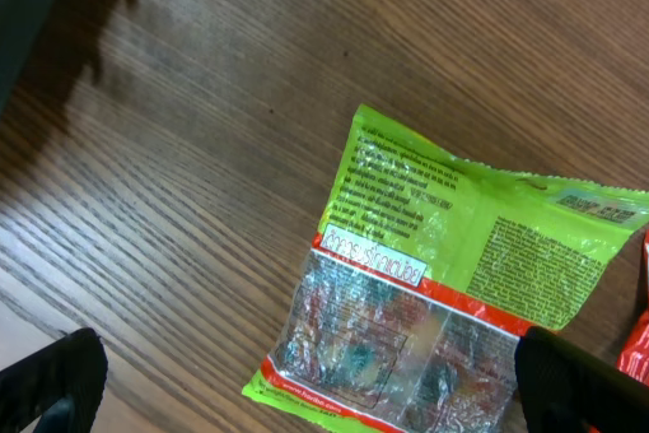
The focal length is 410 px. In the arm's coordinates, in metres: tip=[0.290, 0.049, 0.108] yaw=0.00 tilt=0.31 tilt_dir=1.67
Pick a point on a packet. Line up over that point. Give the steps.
Packet: pixel (462, 252)
Where the gripper would land: (319, 242)
Gap right in the picture ≈ 0.066 m
Gap up in the picture ≈ -0.001 m
Picture right, in the arm's axes = (cos(yaw), sin(yaw)) = (cos(0.00), sin(0.00)) = (1.000, 0.000)
Picture up, in the arm's axes = (-sin(yaw), cos(yaw)) = (0.000, 1.000)
Move = gap right × picture right + gap up × picture up = 0.066 × (1.000, 0.000) + (-0.001) × (0.000, 1.000) = (0.066, -0.001) m
New position = tip + move = (0.290, 0.049) + (0.066, -0.001) = (0.356, 0.048) m
Length of the move = √(0.066² + (-0.001)²) = 0.066 m
Lined up before the move (within 0.02 m)? 0.066 ≥ 0.02, so no
